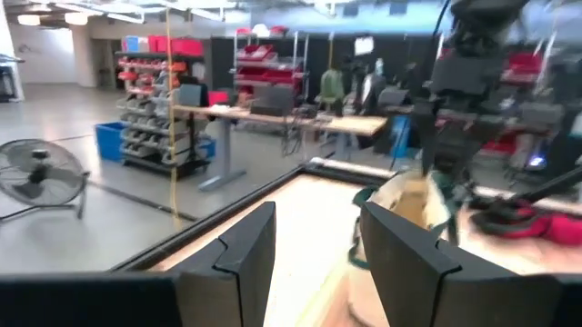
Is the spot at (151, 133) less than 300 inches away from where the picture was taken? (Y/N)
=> Y
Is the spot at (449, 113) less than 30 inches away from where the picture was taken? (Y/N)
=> Y
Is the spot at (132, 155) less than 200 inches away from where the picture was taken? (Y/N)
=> Y
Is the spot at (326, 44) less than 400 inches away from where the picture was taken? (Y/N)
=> Y
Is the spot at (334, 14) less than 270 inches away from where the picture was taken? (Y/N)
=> Y
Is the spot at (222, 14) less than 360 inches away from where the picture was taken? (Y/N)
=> Y
